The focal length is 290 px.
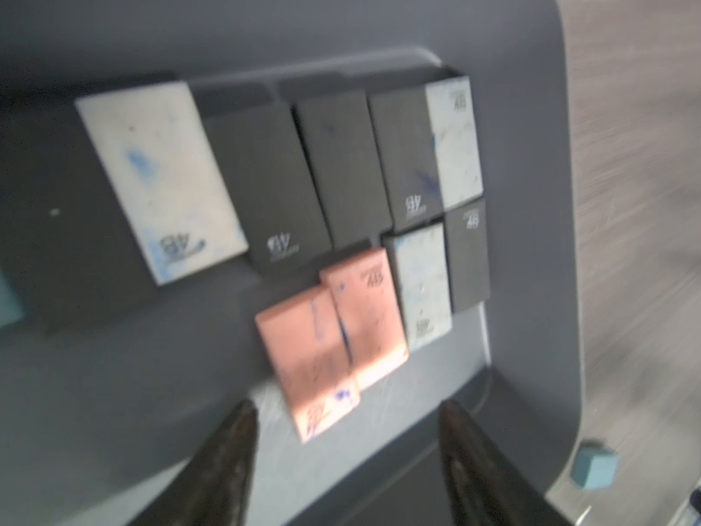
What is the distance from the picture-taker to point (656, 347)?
0.286m

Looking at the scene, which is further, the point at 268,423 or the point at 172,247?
the point at 268,423

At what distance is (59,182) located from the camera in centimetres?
6.2

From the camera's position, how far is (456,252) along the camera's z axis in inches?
4.94

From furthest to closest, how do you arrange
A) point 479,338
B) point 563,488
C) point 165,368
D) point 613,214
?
1. point 563,488
2. point 613,214
3. point 479,338
4. point 165,368

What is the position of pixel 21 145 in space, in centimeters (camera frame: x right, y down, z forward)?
(-6.8, -2.3, 5.8)

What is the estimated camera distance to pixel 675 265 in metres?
0.282

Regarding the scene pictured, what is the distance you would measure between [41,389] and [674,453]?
22.23 inches

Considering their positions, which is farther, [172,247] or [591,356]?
[591,356]

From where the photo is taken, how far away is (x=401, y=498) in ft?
0.433

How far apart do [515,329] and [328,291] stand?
0.336 ft

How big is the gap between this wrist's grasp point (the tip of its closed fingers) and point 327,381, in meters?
0.012

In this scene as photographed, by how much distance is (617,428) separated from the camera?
267mm

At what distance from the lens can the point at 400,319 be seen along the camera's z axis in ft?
0.387

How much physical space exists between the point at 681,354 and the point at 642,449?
0.340 ft

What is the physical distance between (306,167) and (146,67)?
0.046 m

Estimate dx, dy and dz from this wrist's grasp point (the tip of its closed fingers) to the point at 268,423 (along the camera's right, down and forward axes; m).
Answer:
(-0.027, 0.007, 0.010)

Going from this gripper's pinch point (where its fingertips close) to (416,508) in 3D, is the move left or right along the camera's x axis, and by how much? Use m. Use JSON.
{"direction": "right", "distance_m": 0.031}

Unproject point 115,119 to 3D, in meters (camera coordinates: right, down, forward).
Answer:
(-0.054, -0.031, 0.065)

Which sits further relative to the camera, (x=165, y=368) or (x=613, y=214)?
(x=613, y=214)

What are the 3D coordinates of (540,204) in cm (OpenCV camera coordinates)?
(7.4, -2.2, 11.7)

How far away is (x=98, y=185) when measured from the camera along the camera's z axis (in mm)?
65

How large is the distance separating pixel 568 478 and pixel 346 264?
0.264 metres

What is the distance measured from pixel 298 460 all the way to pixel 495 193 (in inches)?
5.12

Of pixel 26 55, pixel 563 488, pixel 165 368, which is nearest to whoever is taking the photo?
pixel 26 55

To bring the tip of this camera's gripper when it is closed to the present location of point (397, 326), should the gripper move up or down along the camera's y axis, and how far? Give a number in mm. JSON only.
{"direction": "up", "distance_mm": 25}

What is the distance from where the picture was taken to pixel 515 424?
0.490 feet
